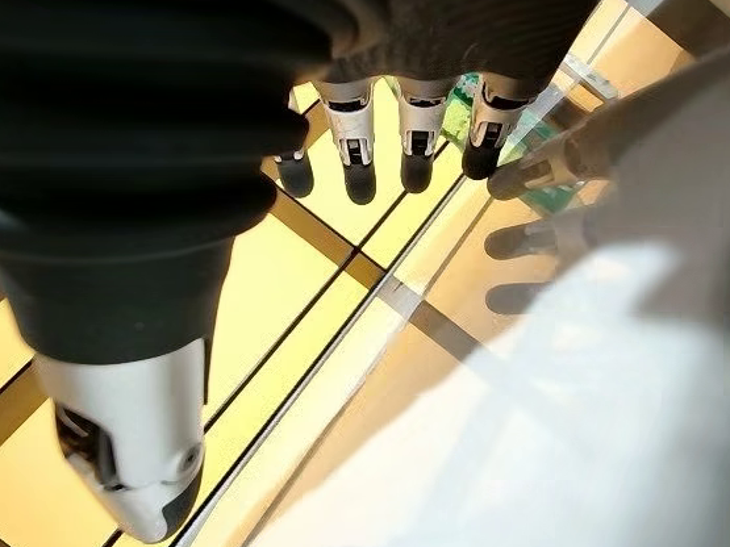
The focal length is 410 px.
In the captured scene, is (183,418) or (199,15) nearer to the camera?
(199,15)

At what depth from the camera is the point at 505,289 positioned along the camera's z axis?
117mm

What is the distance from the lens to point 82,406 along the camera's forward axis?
6.2cm

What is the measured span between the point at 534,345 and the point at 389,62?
0.067 metres

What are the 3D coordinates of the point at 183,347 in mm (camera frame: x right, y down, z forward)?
(-28, 12, 64)

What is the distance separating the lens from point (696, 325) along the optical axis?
6.8 cm

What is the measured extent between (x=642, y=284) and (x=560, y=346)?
1.9 cm

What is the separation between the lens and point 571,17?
0.258 ft

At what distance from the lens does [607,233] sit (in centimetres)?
9.7

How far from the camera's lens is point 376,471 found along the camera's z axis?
0.368 feet

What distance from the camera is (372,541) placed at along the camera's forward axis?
95 mm

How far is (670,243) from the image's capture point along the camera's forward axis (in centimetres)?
8.2

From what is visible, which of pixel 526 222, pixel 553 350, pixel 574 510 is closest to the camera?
pixel 574 510

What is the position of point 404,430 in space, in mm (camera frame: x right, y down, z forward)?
(11, 45, 114)

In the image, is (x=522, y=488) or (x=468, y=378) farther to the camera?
(x=468, y=378)

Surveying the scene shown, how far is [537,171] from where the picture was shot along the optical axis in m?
0.143

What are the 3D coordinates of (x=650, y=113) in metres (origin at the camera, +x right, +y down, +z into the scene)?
(0.071, -0.039, 0.107)

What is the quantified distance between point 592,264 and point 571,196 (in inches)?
1.20

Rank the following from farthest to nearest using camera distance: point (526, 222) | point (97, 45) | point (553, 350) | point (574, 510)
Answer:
point (526, 222)
point (553, 350)
point (574, 510)
point (97, 45)

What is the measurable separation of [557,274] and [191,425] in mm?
88

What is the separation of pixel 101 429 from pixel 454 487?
68mm

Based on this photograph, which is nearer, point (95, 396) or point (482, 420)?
point (95, 396)

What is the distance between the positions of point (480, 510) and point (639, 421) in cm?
3.3
